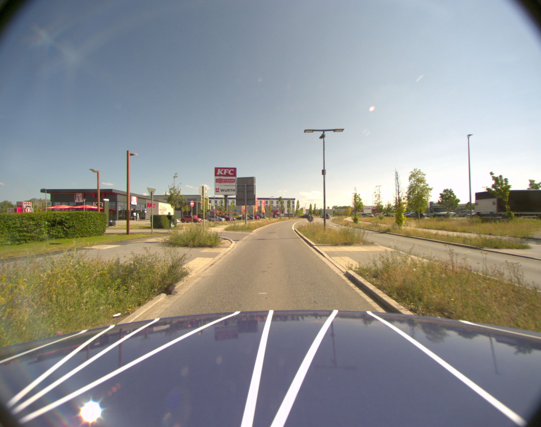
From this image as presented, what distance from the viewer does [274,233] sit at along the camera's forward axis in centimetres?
1700

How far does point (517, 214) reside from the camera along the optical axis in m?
20.1

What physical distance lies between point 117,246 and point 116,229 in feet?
40.8

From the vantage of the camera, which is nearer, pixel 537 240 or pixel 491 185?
pixel 537 240

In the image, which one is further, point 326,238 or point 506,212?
point 506,212

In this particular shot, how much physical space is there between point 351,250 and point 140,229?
20.1 metres

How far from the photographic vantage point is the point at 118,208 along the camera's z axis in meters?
40.4

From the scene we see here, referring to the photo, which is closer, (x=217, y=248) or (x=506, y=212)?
(x=217, y=248)

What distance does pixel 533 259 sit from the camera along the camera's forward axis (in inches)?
281

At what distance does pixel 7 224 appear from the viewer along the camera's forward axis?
811 centimetres

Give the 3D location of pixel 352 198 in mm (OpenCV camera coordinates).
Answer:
(11517, -2429, 26972)

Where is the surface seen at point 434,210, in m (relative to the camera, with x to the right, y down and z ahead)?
(27.44, -0.85, 31.96)

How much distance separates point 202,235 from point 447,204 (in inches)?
1286

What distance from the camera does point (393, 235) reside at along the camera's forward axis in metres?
14.8

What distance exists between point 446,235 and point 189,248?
53.7ft

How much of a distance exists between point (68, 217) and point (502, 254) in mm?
20719

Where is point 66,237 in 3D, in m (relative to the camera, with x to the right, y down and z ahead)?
(-11.06, 1.20, 10.25)

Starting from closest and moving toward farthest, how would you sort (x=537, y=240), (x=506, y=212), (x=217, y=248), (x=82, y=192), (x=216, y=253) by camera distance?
(x=216, y=253) < (x=217, y=248) < (x=537, y=240) < (x=506, y=212) < (x=82, y=192)

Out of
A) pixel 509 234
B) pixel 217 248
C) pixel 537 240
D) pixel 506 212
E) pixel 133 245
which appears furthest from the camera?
pixel 506 212

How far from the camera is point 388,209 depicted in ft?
153

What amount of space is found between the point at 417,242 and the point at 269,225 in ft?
63.1

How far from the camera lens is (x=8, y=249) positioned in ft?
26.6

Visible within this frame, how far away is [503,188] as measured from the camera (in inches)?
739
